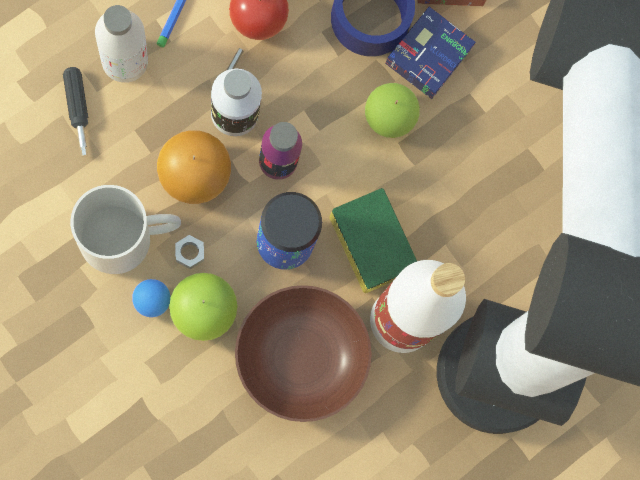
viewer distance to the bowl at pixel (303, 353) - 1.5 meters
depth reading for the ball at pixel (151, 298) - 1.5 meters
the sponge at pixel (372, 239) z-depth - 1.5 meters
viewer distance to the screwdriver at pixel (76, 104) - 1.6 meters
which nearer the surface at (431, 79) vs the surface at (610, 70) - the surface at (610, 70)
